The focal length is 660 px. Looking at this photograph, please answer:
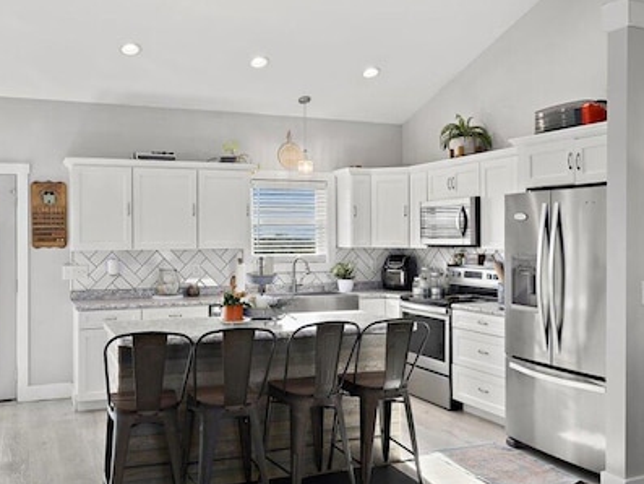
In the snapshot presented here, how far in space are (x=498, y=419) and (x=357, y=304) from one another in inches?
72.7

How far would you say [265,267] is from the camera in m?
6.60

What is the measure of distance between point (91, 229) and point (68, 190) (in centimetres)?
48

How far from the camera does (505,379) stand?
16.5ft

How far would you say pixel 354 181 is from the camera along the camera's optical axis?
22.5ft

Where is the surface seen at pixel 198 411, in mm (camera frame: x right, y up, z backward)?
(-639, -875, -3390)

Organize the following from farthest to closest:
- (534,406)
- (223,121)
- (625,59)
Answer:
(223,121) > (534,406) > (625,59)

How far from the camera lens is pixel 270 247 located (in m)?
6.88

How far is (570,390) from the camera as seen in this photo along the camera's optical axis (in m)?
4.28

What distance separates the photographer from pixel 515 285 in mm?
4727

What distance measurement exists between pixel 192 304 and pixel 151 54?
2201 millimetres

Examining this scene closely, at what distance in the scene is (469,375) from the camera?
5522 mm

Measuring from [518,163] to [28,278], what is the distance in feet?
14.0

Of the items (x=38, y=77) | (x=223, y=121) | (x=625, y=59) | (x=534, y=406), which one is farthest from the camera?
(x=223, y=121)

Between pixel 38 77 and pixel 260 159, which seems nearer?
pixel 38 77

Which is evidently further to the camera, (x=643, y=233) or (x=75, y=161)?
(x=75, y=161)

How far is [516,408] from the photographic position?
4.72 m

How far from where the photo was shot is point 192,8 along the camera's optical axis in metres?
5.08

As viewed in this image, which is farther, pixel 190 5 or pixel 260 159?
pixel 260 159

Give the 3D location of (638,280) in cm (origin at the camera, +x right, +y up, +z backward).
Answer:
(171, -21, -380)

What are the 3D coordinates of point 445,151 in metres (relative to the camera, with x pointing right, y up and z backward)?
(1.22, 0.90, -6.80)

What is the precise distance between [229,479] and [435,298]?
117 inches

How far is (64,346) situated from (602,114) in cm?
477
